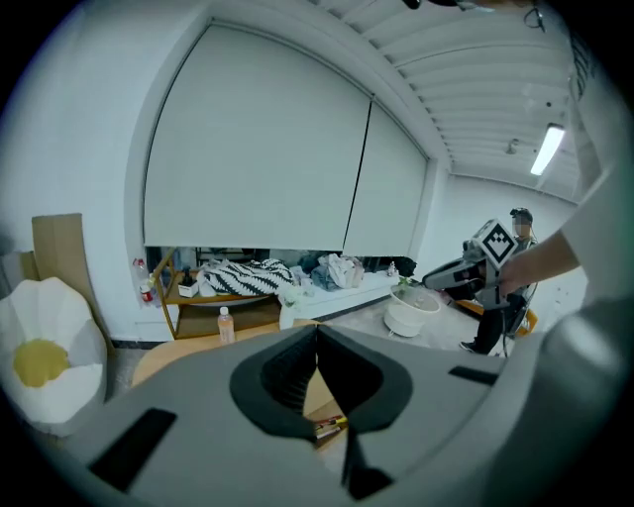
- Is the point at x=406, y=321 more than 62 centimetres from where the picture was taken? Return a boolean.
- True
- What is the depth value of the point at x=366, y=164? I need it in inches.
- 58.6 inches.
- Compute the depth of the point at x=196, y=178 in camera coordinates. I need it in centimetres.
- 77.1 centimetres.
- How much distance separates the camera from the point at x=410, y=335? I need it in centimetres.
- 144.9 centimetres.
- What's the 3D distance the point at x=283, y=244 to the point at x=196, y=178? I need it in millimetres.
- 823 millimetres.
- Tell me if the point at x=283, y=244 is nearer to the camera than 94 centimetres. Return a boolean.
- False
